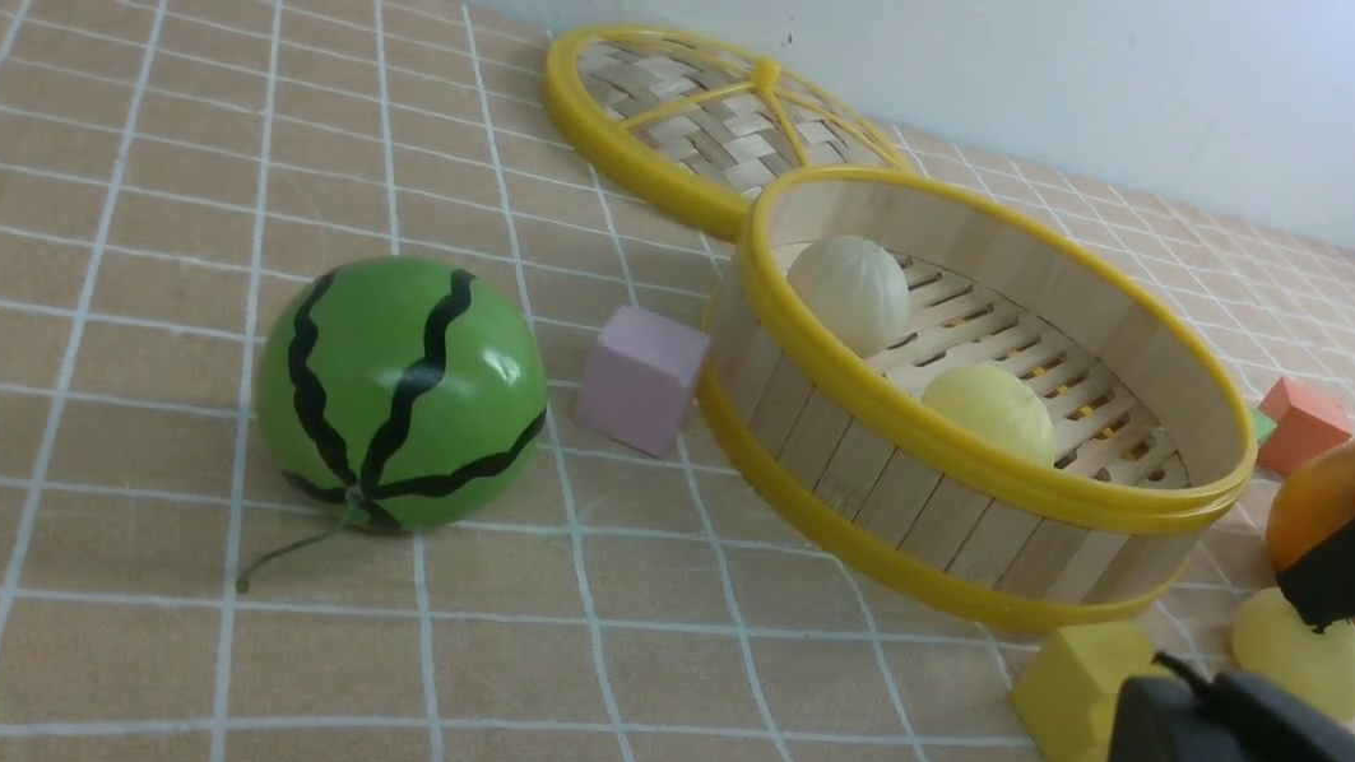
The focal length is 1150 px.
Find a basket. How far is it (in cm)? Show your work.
Location: (1031, 546)
Opposite edges: (726, 273), (1200, 538)
Apparent size = √((1200 − 726)² + (538 − 273)²) = 543 px
Actual size ≈ 19.5 cm
Distance = focal length × actual size / apparent size = 1150 × 19.5 / 543 = 41.3 cm
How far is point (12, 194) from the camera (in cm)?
38.2
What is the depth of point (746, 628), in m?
0.358
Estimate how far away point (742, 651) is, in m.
0.349
